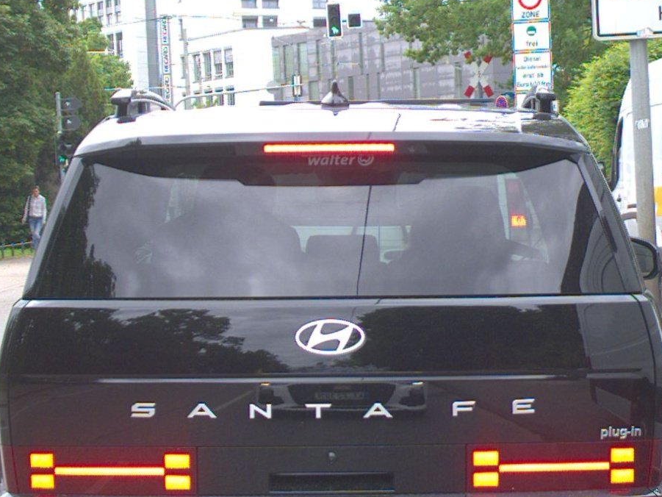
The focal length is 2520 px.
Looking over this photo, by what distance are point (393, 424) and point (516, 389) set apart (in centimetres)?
38

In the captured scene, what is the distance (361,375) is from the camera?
236 inches

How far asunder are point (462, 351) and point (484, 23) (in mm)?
60204

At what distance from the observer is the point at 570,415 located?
19.7 feet

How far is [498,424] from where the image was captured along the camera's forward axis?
6036 mm

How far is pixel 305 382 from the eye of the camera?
5911 millimetres

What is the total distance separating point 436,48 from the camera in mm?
66044

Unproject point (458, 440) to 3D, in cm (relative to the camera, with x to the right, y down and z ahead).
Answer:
(31, 46, 605)

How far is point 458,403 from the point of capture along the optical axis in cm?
604

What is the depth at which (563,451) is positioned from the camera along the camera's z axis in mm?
5995

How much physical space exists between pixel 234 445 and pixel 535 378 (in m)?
0.73

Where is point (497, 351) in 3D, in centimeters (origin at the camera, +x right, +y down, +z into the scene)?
(40, 24, 601)

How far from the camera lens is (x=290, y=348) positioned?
19.8ft

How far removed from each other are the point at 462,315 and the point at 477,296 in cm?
10

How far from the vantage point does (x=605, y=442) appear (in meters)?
6.09

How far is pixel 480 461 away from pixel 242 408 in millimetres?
586

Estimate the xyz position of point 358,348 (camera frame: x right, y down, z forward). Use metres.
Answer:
(0.06, 0.23, 5.88)
